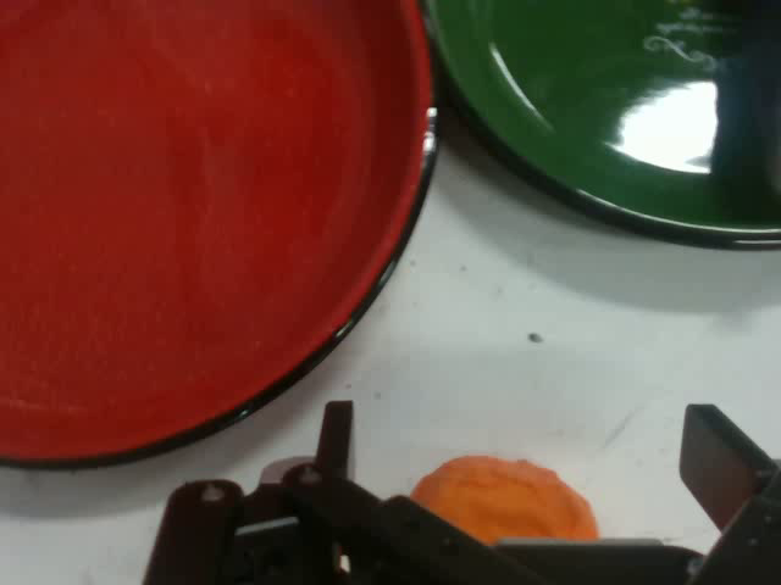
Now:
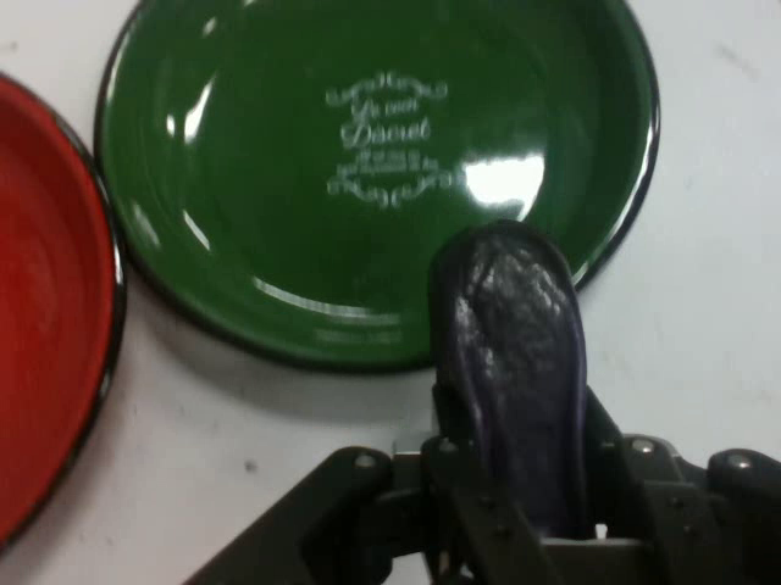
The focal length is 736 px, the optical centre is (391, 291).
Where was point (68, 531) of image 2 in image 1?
[338, 379]
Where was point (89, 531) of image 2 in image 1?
[360, 382]
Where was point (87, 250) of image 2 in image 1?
[391, 83]
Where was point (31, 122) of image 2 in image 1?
out of view
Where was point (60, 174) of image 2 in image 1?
out of view
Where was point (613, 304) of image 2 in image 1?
out of view
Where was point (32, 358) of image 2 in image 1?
[313, 196]
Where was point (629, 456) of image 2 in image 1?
on the gripper
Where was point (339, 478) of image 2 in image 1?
on the gripper
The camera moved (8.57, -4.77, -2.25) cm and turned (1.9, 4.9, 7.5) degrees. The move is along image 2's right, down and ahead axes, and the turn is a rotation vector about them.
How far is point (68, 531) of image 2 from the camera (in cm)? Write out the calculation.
Match in image 1: (338, 379)
Lens distortion: small
With the camera's turn undone = (338, 379) rotated by (-1.9, -4.9, -7.5) degrees = (288, 415)
Disparity in x = 288 - 68 = 220 px
Pixels from centre = 288 - 391 = -103 px
Depth = (focal length · move right - pixels from centre · move ahead) / disparity = (736 · 8.57 - (-103) · (-2.25)) / 220 = (6307.52 - 231.75) / 220 = 6075.77 / 220 = 27.6 cm
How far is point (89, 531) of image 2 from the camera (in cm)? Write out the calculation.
Match in image 1: (360, 382)
Lens distortion: small
With the camera's turn undone = (360, 382) rotated by (-1.9, -4.9, -7.5) degrees = (310, 415)
Disparity in x = 310 - 89 = 221 px
Pixels from centre = 310 - 391 = -81 px
Depth = (focal length · move right - pixels from centre · move ahead) / disparity = (736 · 8.57 - (-81) · (-2.25)) / 221 = (6307.52 - 182.25) / 221 = 6125.27 / 221 = 27.7 cm
